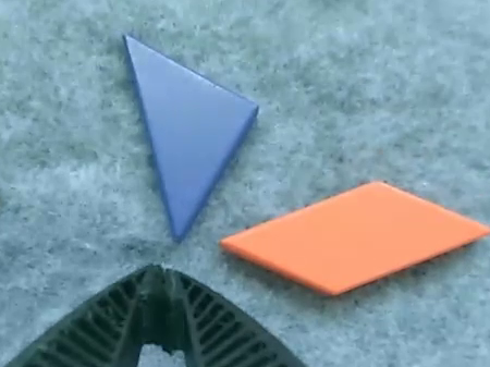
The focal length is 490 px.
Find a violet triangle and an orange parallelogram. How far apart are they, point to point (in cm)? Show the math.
Violet triangle: at (188, 126), depth ≈ 15.0 cm
Orange parallelogram: at (356, 234), depth ≈ 14.3 cm
Gap across the image ≈ 5.8 cm
Depth gap = 15.0 - 14.3 = 0.7 cm
Distance = sqrt(gap across the image^2 + depth gap^2) = sqrt(5.8^2 + 0.7^2) = 5.8 cm
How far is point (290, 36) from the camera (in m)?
0.166
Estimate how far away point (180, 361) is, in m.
0.142
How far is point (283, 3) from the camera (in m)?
0.168
